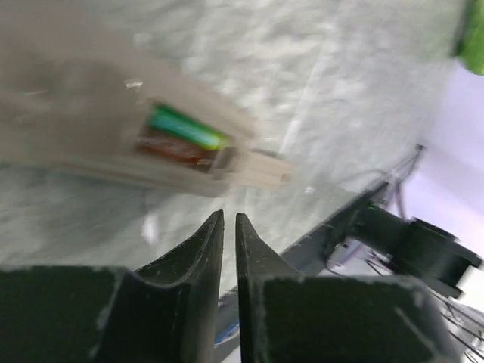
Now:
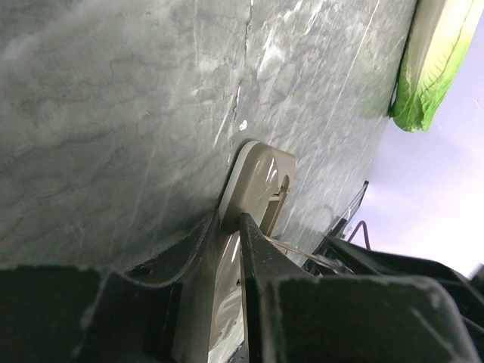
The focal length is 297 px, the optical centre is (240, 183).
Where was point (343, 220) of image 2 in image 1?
[384, 183]
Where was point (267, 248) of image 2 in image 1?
on the gripper
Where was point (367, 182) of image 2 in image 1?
[420, 146]
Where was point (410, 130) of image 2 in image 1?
[480, 72]
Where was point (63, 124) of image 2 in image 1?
out of view
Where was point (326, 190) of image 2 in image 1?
[353, 123]
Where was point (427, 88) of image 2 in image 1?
out of view
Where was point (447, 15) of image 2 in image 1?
out of view
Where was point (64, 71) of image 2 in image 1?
out of view
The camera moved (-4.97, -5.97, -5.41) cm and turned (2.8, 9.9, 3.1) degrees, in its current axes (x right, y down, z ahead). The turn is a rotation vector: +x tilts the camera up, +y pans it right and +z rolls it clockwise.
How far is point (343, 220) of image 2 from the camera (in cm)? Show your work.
Match in image 1: (384, 183)
Lens distortion: small
Corrected for the turn = (384, 183) rotated by (-2.8, -9.9, -3.1) degrees = (325, 191)
Disparity in y = 191 − 220 = -29 px
Pixels from centre = 191 − 183 = 8 px
Depth = (focal length × move down − pixels from centre × move ahead) / disparity = (297 × (-5.97) − 8 × (-5.41)) / (-29) = (-1773.09 − (-43.28)) / (-29) = -1729.81 / (-29) = 59.6 cm
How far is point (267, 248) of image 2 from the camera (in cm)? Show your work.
Match in image 1: it moves with the camera, so can't triangulate
Depth by eye ≈ 9.6 cm
